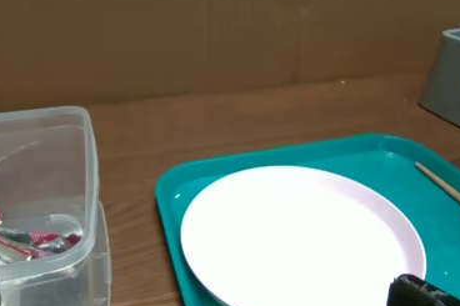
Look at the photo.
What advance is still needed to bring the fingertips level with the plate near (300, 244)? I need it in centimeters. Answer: 19.7
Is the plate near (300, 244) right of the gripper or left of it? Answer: right
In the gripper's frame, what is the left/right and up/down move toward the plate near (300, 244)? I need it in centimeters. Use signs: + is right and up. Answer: (8.8, -14.8)
